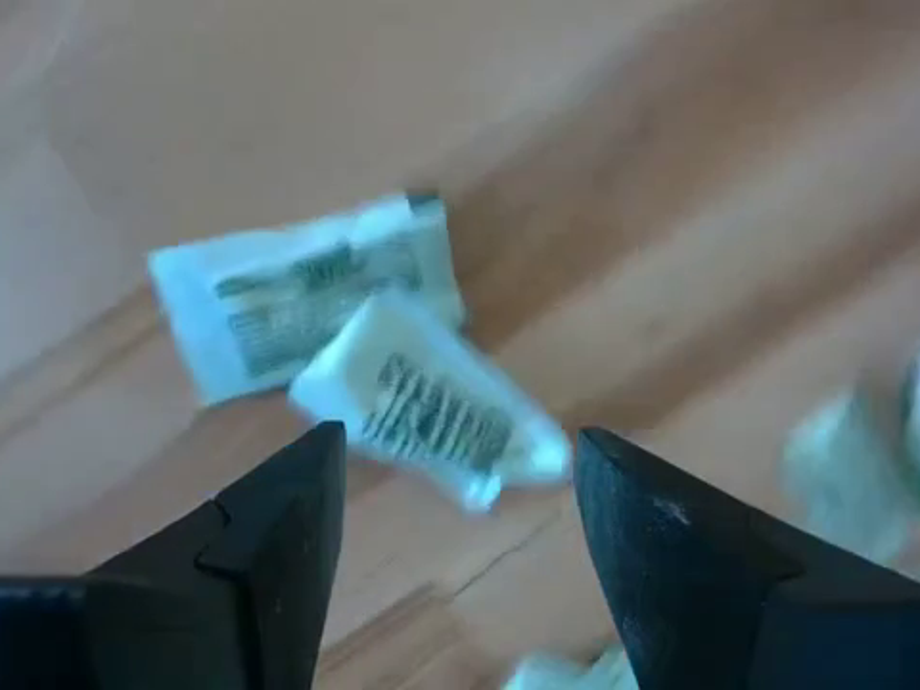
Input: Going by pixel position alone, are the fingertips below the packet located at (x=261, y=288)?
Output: yes
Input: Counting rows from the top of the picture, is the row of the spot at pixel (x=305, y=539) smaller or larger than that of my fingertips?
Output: larger
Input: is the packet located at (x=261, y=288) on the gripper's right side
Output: no
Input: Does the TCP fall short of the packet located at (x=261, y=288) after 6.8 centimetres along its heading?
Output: no
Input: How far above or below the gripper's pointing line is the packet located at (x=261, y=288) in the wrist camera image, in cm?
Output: up 2.3 centimetres
